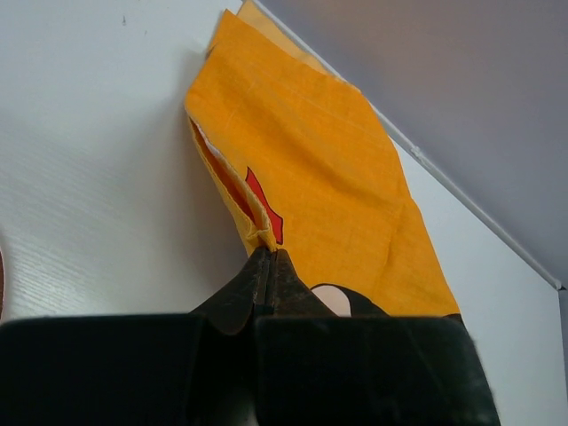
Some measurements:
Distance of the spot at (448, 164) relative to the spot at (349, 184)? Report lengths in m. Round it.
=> I get 0.28 meters.
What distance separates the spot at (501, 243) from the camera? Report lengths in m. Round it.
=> I'd say 0.64 meters.
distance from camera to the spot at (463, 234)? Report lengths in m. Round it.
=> Roughly 0.57 meters from the viewpoint.
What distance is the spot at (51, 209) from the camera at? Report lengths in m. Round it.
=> Around 0.24 meters.
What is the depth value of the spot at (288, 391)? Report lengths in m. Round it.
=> 0.03 meters from the camera.
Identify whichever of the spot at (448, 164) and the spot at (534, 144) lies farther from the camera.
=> It would be the spot at (448, 164).
